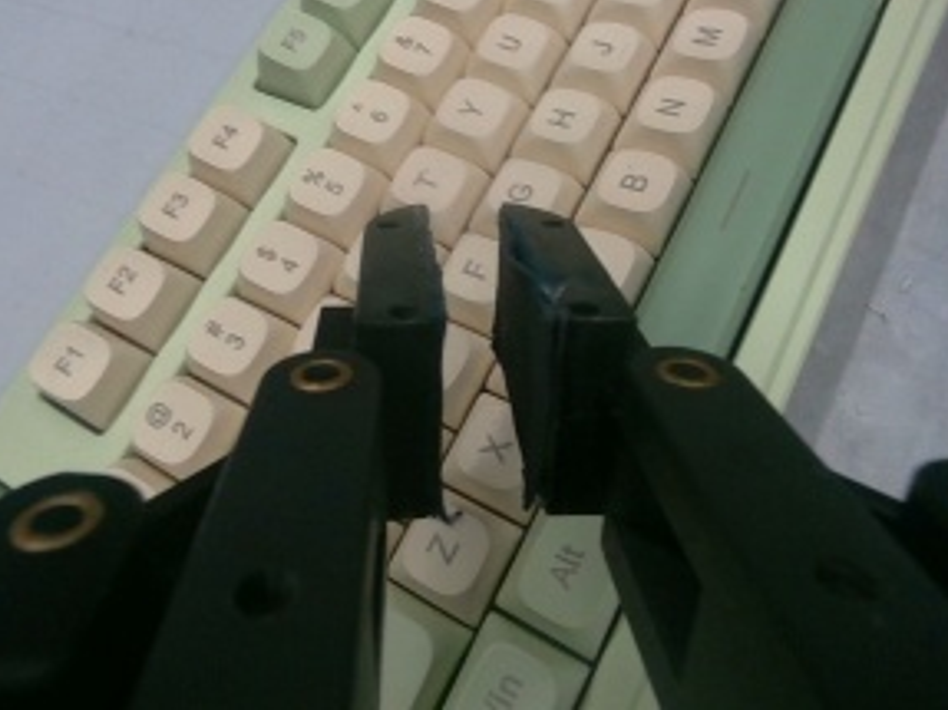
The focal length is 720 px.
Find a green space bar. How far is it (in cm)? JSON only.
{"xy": [705, 282], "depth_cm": 12.6}
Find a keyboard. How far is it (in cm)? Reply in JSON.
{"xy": [632, 74], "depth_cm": 14.8}
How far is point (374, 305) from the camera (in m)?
0.085
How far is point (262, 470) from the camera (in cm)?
6.4
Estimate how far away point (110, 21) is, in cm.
24.7
